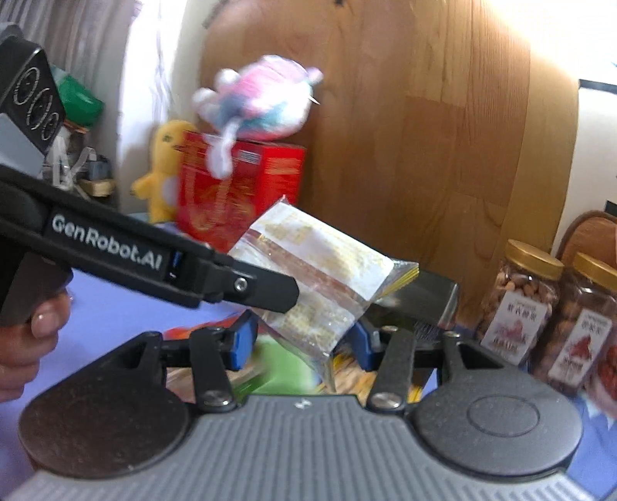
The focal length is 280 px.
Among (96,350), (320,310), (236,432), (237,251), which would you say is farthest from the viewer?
(96,350)

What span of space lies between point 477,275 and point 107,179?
859 mm

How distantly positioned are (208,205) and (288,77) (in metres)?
0.243

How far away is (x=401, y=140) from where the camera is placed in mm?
388

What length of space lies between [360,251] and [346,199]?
34.7cm

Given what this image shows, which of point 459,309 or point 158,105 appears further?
point 158,105

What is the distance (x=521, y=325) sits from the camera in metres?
0.257

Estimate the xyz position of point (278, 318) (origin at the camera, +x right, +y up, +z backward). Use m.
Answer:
(-0.010, -0.033, -0.130)

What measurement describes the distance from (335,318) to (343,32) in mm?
468

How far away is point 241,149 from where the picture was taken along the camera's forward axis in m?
0.396

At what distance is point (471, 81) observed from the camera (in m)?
0.295

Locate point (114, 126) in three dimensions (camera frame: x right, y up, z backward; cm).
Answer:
(-50.0, 32.5, -60.4)

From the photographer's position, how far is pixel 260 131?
15.42 inches

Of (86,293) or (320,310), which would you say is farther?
(86,293)

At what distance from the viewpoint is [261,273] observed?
4.34 inches

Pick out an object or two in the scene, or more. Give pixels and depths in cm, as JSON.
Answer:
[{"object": "yellow plush duck", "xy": [166, 170], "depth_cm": 51.6}, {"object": "wooden panel", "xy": [424, 135], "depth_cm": 36.4}]

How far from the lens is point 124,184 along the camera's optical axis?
2.192 feet

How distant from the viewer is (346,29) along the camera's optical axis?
37.2cm
